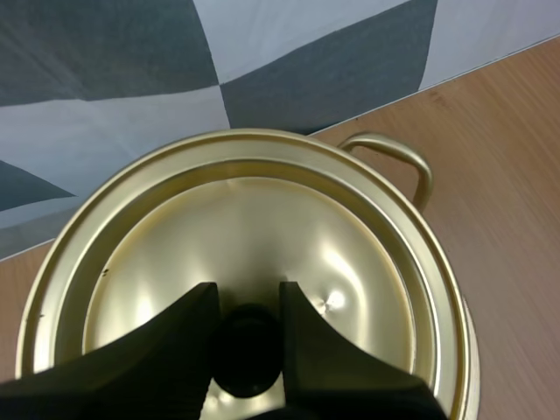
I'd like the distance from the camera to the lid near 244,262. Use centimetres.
I'd estimate 14.5 cm.
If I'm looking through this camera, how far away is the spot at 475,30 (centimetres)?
It's about 25.6 cm away.
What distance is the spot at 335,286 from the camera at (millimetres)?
Its depth is about 144 mm.
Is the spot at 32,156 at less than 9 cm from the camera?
No.
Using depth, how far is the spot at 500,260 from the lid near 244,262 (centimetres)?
Just about 19.5 cm.
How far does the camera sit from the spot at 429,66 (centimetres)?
26.3 cm.
